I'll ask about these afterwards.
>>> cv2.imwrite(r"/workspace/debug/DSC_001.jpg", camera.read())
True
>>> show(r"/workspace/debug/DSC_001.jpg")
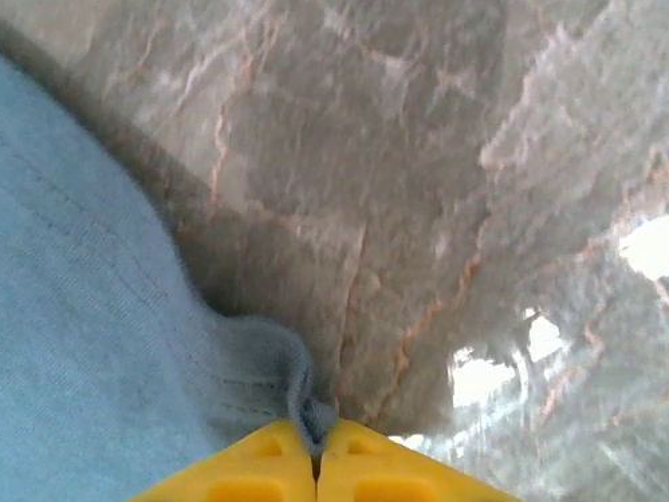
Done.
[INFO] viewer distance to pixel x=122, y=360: 3.7 inches.
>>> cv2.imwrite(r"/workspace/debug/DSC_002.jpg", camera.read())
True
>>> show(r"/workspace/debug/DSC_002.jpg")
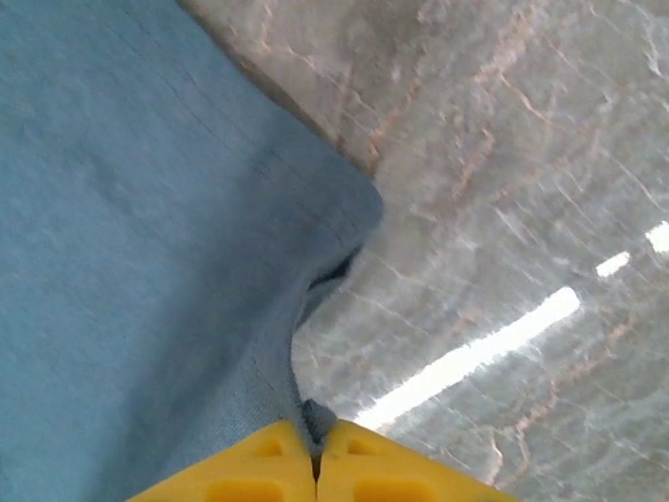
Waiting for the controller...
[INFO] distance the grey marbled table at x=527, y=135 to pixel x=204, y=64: 3.5 inches.
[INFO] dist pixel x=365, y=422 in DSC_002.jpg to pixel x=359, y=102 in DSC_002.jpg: 4.2 inches.
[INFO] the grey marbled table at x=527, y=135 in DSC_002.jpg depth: 5.5 inches.
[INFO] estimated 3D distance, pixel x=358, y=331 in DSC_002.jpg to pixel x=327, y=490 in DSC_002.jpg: 4.0 inches.
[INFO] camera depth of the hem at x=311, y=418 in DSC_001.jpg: 3.4 inches.
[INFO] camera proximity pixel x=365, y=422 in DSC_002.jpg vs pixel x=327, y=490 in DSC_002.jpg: Pixel x=327, y=490 in DSC_002.jpg.
